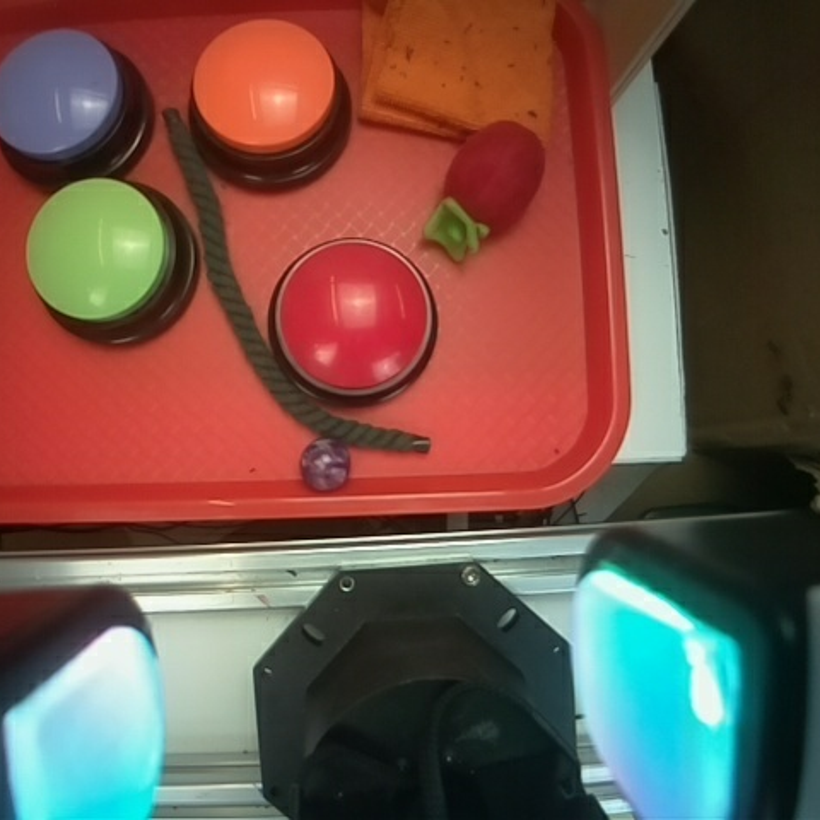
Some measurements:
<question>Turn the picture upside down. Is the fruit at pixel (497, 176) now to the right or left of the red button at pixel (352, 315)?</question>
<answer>left</answer>
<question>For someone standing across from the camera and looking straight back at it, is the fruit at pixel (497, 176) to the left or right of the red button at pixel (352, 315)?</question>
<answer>left</answer>
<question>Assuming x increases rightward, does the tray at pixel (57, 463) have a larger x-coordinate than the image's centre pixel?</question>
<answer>no</answer>
